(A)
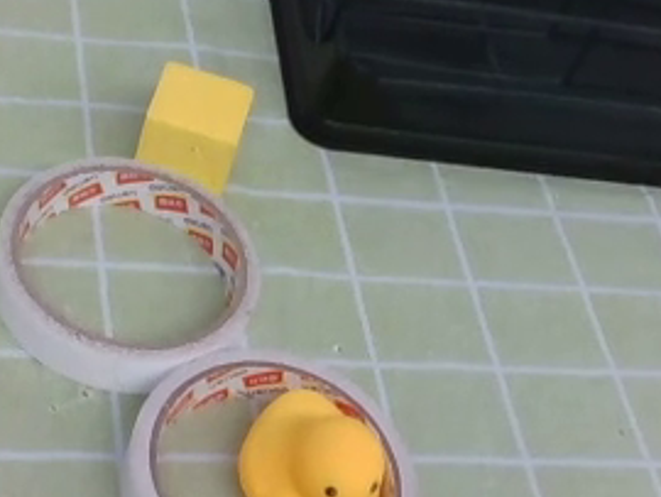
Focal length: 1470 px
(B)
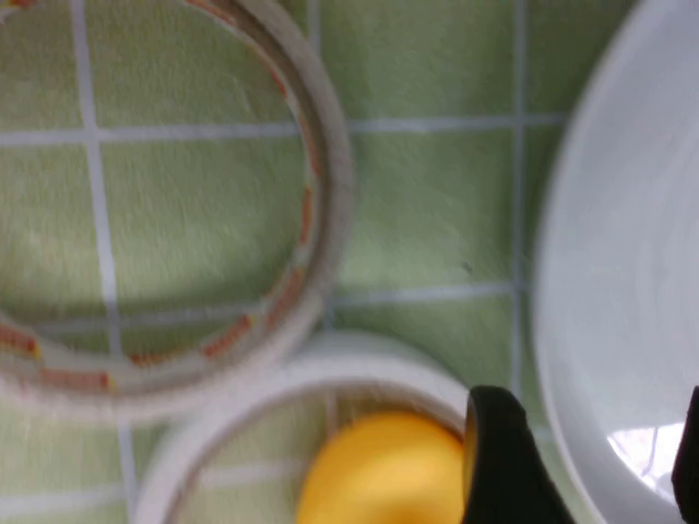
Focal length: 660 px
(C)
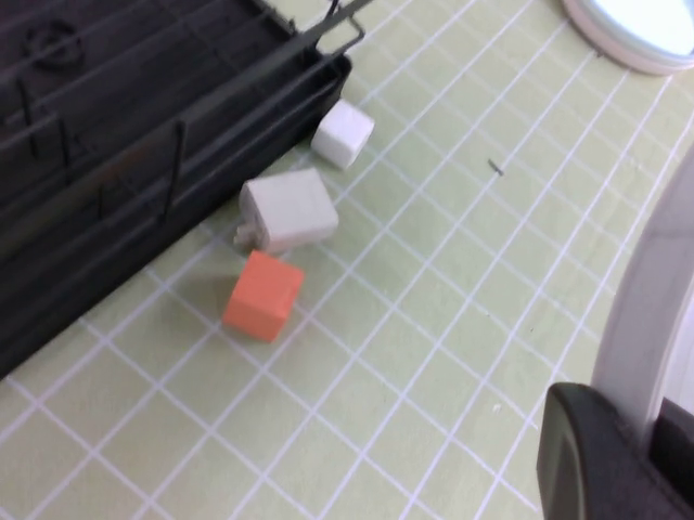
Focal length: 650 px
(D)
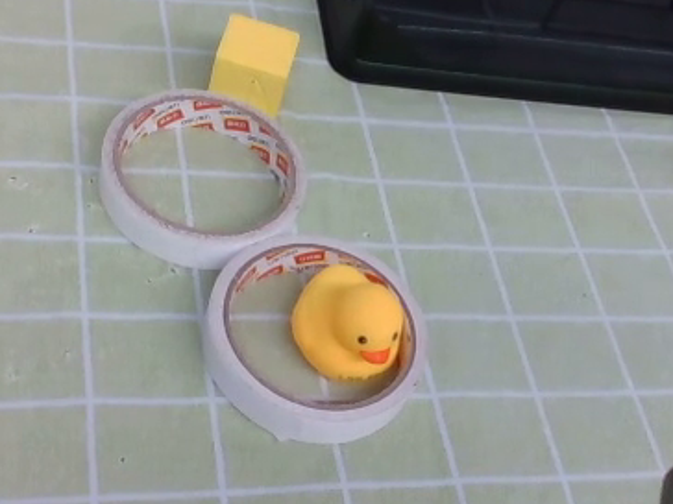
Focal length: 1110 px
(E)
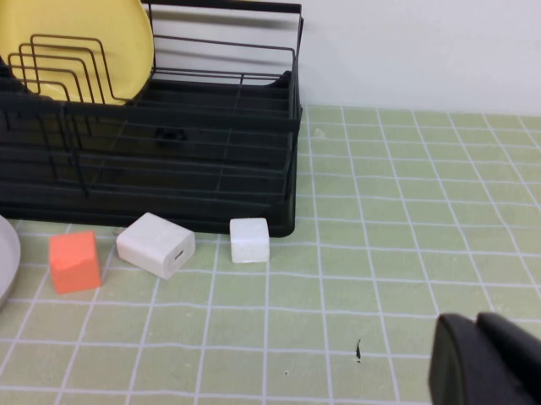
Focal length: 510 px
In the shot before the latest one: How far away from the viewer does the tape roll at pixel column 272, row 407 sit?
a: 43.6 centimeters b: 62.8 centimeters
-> a: 43.6 centimeters
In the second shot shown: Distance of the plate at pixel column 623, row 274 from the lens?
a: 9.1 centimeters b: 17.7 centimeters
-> b: 17.7 centimeters
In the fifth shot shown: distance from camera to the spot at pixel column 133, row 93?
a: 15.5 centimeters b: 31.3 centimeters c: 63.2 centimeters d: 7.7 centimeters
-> c: 63.2 centimeters
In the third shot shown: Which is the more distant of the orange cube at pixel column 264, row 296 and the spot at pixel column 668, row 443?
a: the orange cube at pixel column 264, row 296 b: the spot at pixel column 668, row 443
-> a: the orange cube at pixel column 264, row 296
